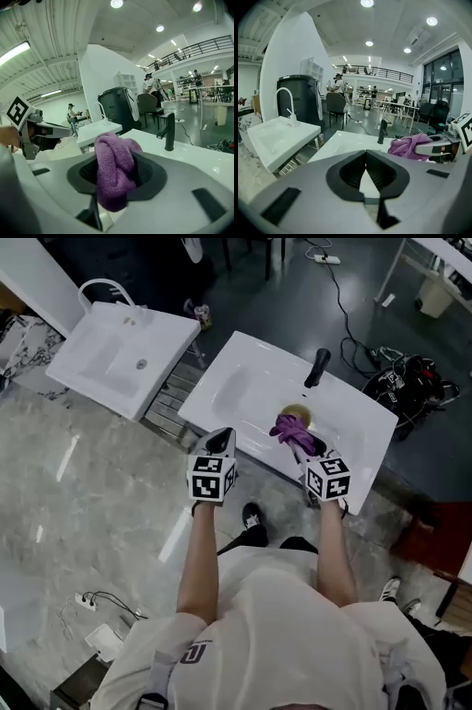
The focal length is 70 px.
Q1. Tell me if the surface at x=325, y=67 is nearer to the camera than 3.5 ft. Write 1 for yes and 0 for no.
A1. 0

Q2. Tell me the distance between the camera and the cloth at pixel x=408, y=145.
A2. 0.5 ft.

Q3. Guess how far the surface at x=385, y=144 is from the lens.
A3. 1.4 ft.

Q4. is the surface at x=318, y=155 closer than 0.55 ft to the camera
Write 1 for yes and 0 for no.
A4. 0

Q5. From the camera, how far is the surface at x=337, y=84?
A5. 6.7 ft.

